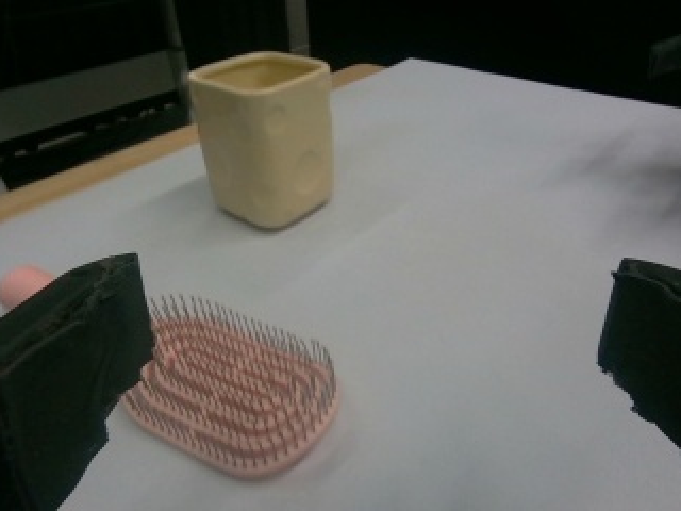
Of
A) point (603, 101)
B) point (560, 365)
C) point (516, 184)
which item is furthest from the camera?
point (603, 101)

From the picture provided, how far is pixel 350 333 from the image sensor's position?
0.906 ft

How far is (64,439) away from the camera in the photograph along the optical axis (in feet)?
0.209

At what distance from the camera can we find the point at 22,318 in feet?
0.210

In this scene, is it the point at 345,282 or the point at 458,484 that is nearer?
the point at 458,484

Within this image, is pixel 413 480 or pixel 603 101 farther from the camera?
pixel 603 101

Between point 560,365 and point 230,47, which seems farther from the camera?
point 230,47

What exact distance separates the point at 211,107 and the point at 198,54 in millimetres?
2075

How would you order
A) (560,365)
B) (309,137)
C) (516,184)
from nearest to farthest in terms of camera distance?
1. (560,365)
2. (309,137)
3. (516,184)

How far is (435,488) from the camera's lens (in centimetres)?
20.3

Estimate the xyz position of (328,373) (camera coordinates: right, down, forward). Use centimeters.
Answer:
(-0.6, 6.4, 25.2)

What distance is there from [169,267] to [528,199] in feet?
0.964

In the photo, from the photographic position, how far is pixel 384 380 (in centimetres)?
24.9

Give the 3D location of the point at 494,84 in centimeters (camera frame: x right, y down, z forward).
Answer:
(20.6, -23.0, 62.2)

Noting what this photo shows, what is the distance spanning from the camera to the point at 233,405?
8.94 inches

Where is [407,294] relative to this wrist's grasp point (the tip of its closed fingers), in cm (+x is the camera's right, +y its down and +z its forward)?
(3.6, 1.8, 18.8)

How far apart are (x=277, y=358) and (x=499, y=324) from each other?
0.133m

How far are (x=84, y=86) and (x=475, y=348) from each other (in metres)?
1.765

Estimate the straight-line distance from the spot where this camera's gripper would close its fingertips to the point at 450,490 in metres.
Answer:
0.137

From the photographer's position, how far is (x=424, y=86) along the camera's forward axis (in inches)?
24.62

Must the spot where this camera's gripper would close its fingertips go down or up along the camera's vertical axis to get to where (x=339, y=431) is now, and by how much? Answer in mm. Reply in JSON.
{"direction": "down", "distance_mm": 78}

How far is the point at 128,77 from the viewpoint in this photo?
1.677 metres

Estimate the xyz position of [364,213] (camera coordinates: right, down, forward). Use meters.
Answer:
(0.020, -0.034, 0.378)

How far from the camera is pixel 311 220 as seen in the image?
14.67 inches

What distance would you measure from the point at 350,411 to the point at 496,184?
0.868 ft

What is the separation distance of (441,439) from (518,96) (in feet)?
1.614

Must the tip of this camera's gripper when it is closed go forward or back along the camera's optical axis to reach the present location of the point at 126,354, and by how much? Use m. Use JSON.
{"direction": "back", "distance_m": 0.036}
